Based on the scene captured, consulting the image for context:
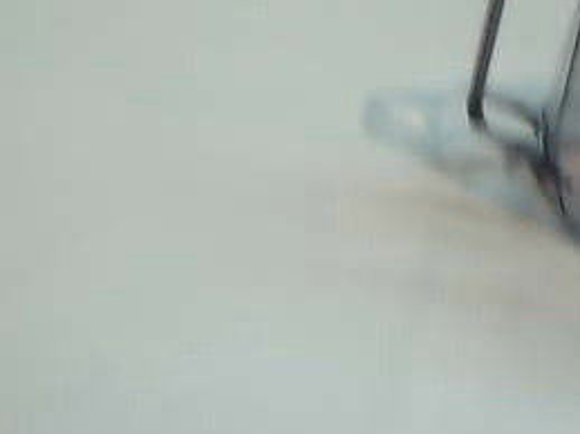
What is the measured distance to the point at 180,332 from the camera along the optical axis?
0.293 meters

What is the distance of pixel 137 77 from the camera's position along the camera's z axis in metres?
0.369

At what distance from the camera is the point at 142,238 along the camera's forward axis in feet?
1.033

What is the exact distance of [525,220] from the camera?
0.347 meters

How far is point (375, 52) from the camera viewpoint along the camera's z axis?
40.2 cm

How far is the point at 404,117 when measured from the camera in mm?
376

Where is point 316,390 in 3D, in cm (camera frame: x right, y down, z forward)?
(0.7, 4.7, 28.7)

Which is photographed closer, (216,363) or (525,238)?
(216,363)

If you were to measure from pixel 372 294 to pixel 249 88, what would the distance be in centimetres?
10.1

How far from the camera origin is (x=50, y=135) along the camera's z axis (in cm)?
34.1

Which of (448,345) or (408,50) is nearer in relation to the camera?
(448,345)

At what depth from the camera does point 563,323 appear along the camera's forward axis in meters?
0.318

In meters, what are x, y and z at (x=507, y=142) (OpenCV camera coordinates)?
(0.079, -0.027, 0.373)

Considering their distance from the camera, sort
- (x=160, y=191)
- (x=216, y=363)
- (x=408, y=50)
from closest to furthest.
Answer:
(x=216, y=363)
(x=160, y=191)
(x=408, y=50)

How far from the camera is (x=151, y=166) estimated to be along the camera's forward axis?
338 millimetres

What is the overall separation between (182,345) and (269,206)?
0.062 meters

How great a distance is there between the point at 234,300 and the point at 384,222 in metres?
0.061

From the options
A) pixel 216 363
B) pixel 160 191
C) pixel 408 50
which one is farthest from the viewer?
pixel 408 50

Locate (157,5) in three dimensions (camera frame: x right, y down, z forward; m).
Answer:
(-0.053, -0.085, 0.403)

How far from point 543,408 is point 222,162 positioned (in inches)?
5.00

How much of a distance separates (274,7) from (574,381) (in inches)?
7.62
